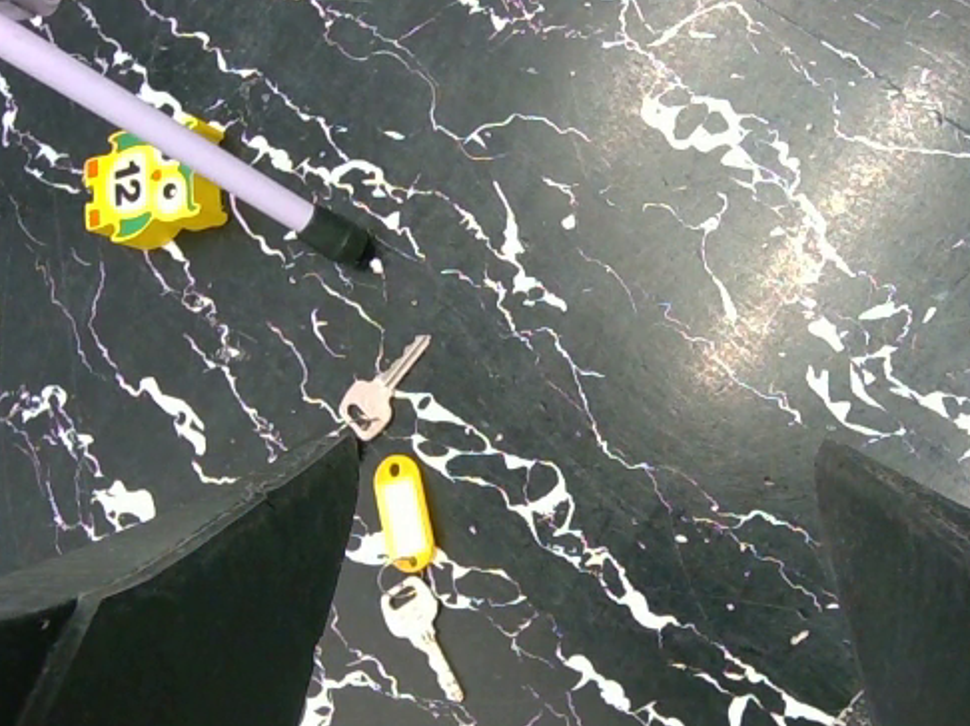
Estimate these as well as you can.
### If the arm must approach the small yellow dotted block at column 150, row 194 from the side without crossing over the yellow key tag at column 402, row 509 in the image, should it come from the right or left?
left

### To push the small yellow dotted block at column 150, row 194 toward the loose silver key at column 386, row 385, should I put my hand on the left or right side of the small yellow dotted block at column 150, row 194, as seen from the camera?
left

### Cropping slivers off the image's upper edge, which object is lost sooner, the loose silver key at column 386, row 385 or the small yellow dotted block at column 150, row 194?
the small yellow dotted block

